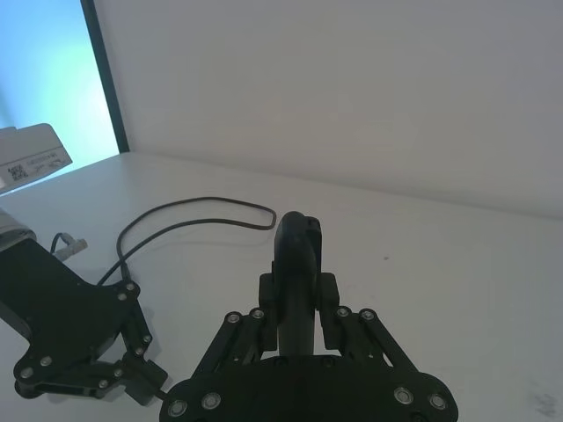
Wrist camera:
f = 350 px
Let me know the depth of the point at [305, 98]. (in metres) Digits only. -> 0.60
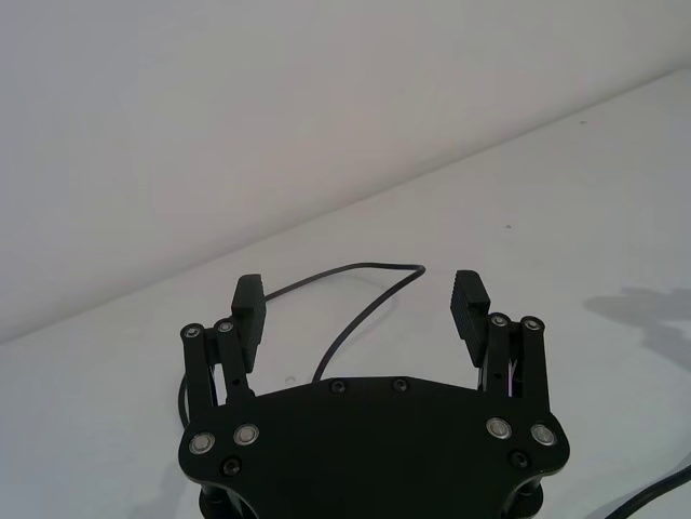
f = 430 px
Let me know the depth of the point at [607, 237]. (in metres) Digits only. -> 0.42
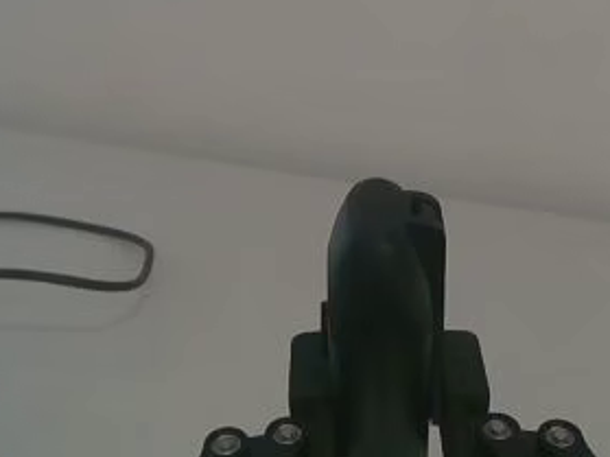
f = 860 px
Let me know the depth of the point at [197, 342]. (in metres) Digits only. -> 0.46
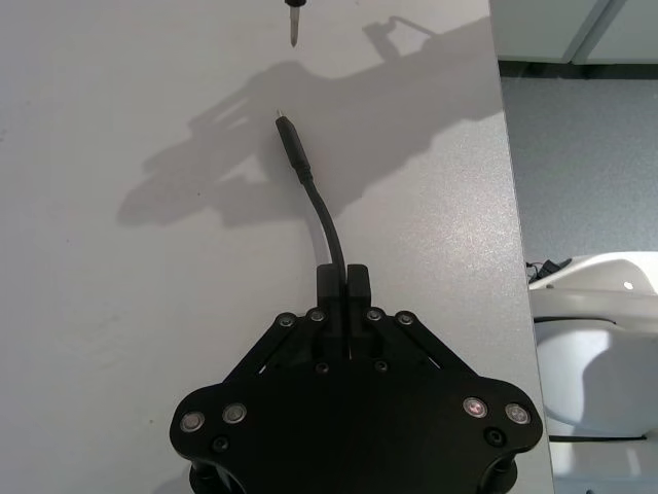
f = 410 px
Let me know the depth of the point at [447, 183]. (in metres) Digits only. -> 0.23
